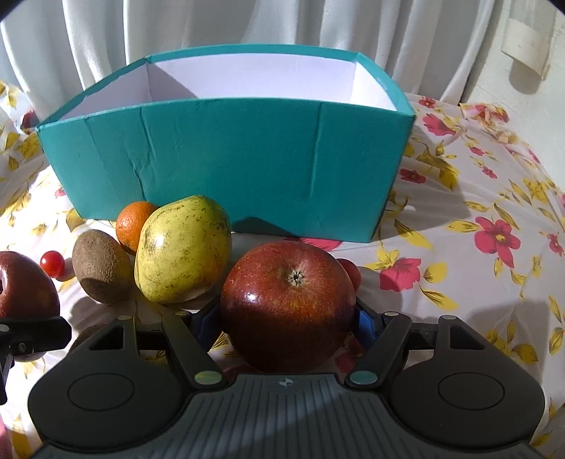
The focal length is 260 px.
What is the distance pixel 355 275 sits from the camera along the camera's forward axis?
0.155 meters

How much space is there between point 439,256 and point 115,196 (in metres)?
0.275

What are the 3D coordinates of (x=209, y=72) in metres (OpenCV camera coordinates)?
(-0.098, -0.214, 0.282)

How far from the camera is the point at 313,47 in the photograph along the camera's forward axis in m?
0.253

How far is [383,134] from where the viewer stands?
13.4 cm

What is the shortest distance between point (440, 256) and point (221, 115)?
0.651ft

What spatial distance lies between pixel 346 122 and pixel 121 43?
46.0 cm

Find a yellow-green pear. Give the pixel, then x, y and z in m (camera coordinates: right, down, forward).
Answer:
(182,250), at (-0.055, 0.007, 0.132)

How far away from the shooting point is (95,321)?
14.8 centimetres

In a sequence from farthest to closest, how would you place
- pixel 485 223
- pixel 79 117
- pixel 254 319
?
pixel 485 223 > pixel 79 117 > pixel 254 319

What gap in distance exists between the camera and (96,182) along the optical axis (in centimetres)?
17.0

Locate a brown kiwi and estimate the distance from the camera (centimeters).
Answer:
(100, 272), 14.0 centimeters

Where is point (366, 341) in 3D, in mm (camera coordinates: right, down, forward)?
(33, 42, 99)

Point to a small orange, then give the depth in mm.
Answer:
(132, 226), 163 mm

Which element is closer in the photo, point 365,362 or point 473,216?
point 365,362

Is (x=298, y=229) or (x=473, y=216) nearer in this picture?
(x=298, y=229)

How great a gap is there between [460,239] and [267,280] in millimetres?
205

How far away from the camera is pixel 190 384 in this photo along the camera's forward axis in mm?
53

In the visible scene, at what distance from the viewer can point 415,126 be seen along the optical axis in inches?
13.97

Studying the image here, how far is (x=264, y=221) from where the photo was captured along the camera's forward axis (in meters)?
0.194
